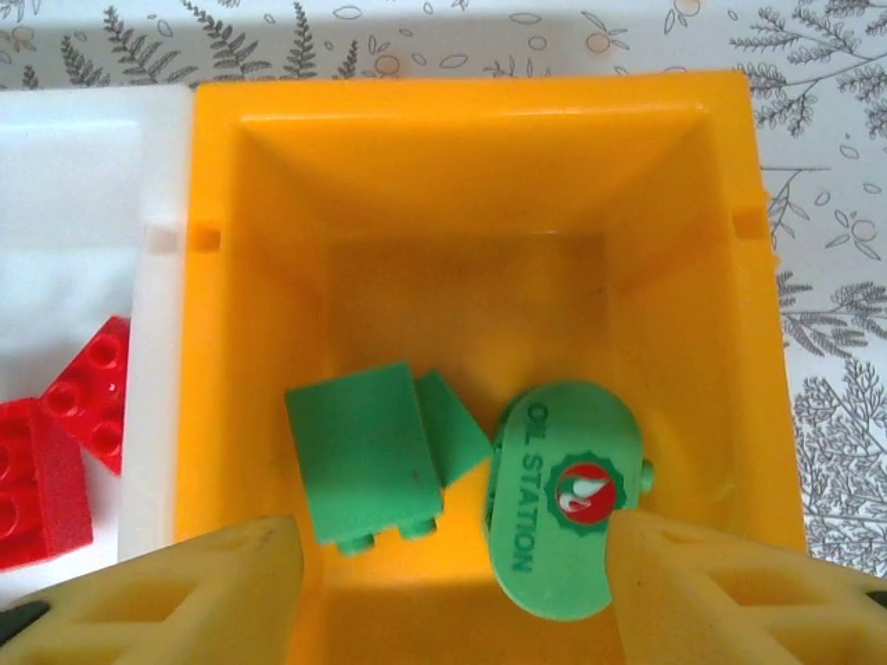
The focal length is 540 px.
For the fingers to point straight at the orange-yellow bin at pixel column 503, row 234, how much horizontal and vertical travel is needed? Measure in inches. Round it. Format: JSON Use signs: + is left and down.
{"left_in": -1, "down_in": -1}
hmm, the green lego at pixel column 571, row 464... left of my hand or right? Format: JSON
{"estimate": "right"}
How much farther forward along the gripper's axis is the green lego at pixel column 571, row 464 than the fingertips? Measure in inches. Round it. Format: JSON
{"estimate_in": 2}
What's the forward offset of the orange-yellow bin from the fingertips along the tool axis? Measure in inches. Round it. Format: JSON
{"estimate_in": 4}
